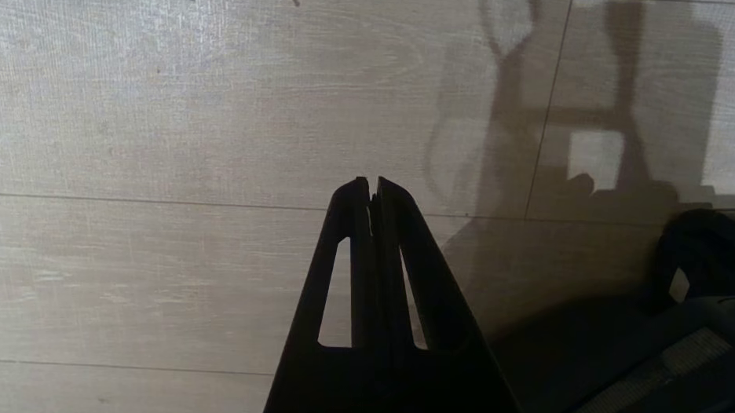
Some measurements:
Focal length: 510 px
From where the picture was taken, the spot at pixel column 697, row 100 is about 460 mm away.
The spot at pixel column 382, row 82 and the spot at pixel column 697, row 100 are 271 mm apart.
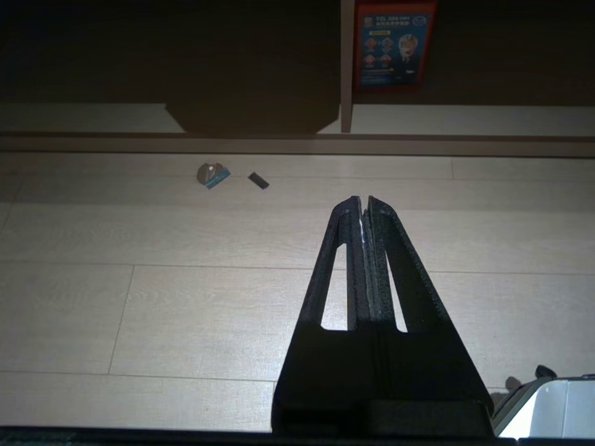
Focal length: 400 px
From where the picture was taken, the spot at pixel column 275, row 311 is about 714 mm away.
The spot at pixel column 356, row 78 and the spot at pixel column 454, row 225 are 340 mm apart.
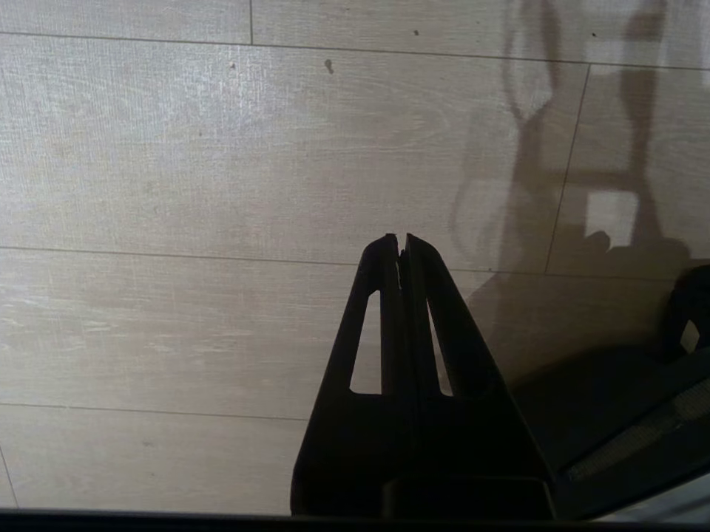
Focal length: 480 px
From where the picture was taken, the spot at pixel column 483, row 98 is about 417 mm away.
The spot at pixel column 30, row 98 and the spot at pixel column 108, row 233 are 133 mm apart.
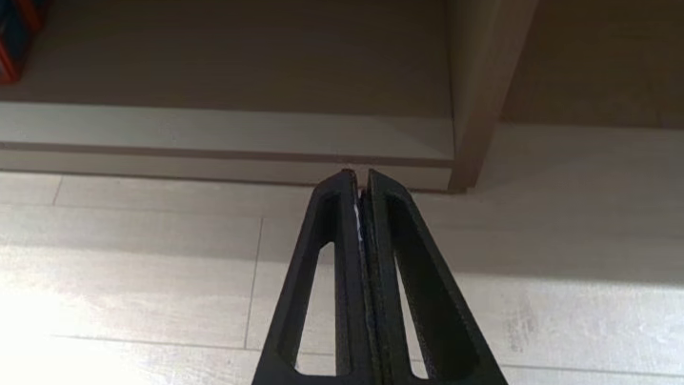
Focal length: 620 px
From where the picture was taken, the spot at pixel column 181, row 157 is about 850 mm away.
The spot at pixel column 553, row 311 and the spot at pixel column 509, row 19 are 370 mm apart.
